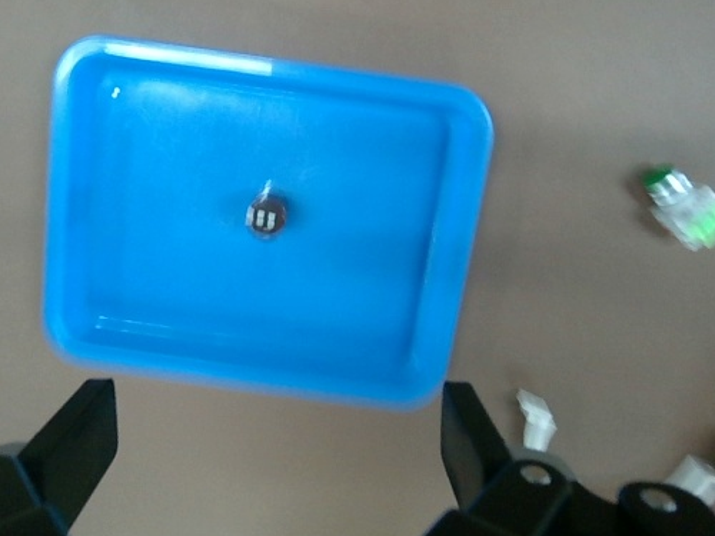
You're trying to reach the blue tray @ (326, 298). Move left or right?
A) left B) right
B
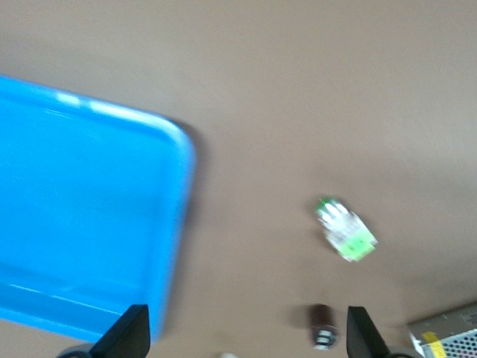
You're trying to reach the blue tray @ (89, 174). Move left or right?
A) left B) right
A
